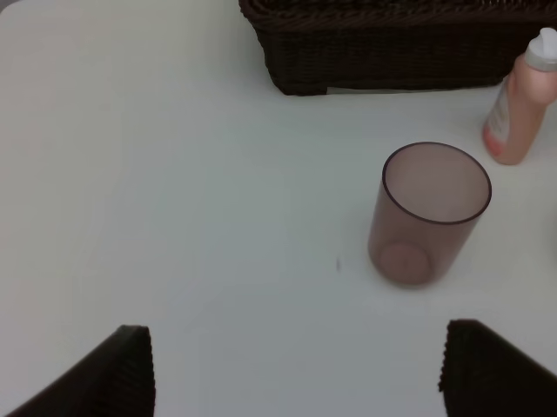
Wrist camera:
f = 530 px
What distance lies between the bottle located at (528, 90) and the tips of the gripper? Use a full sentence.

The straight-line distance between the gripper tips and the bottle located at (528, 90) is 14.7 inches.

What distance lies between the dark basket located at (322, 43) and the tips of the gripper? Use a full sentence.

The straight-line distance between the gripper tips and the dark basket located at (322, 43) is 15.3 inches.

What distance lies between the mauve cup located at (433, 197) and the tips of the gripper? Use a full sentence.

The straight-line distance between the gripper tips and the mauve cup located at (433, 197) is 10.9 inches.

